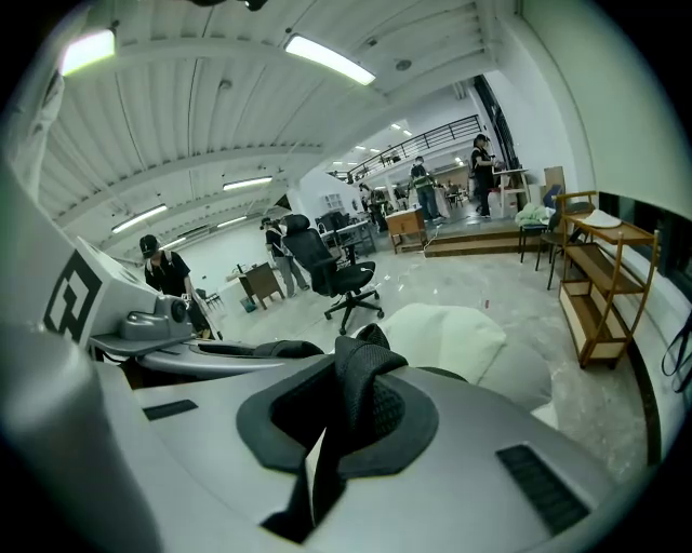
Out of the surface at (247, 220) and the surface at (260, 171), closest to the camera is the surface at (260, 171).
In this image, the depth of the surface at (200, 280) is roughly 4.36 metres.
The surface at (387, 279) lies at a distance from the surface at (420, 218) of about 1.32 metres.
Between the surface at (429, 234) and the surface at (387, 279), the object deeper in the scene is the surface at (429, 234).
